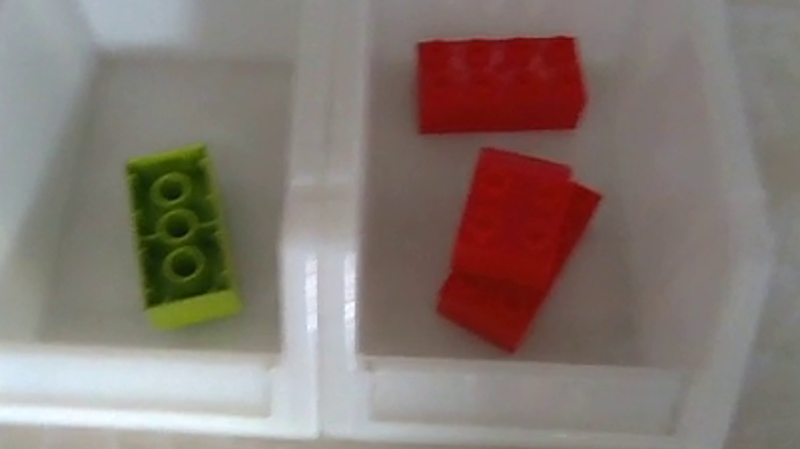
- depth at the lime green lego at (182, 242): 0.280 meters.
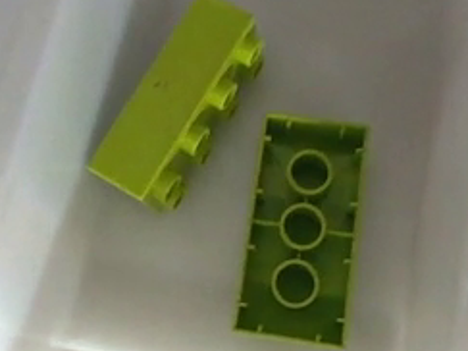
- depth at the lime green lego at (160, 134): 0.217 meters.
